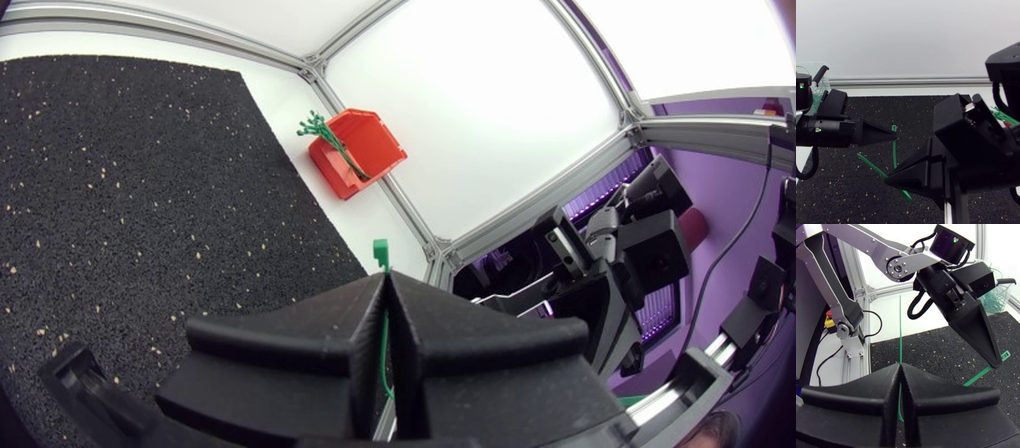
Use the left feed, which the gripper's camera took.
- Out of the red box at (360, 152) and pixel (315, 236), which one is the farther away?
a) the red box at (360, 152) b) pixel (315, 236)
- a
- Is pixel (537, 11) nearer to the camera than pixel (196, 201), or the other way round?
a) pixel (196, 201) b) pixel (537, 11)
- a
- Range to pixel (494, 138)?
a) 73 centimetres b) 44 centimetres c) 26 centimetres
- a
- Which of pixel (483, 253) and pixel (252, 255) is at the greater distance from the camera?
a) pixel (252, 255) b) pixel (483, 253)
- b
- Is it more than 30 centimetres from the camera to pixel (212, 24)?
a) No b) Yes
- b
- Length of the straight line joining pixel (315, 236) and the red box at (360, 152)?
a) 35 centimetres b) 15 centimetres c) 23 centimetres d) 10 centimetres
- a
